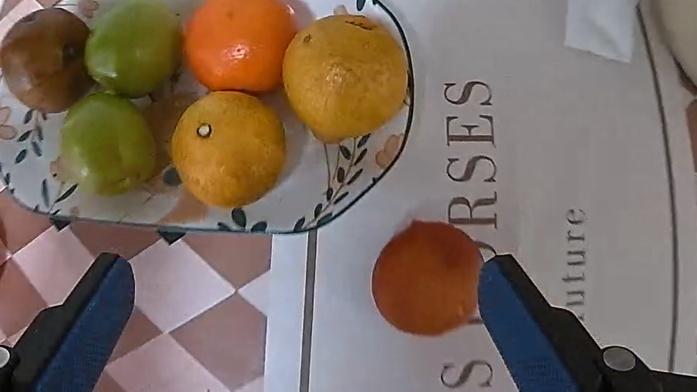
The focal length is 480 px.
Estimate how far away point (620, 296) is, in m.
0.218
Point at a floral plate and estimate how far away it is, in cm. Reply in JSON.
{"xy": [322, 181], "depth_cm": 25.1}
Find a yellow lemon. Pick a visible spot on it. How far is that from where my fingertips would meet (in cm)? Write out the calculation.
Where the fingertips would meet: at (308, 260), depth ≈ 12.9 cm
Yellow lemon: at (228, 143), depth ≈ 21.4 cm
Ahead = object depth - fingertip depth = 21.4 - 12.9 = 8.5 cm
Right of the fingertips ≈ -3.6 cm
Down from the fingertips ≈ -3.0 cm
Distance = √(ahead² + right² + down²) = √(8.5² + (-3.6)² + (-3.0)²) = 9.7 cm
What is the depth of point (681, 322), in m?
0.204
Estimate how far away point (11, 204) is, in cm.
28.8
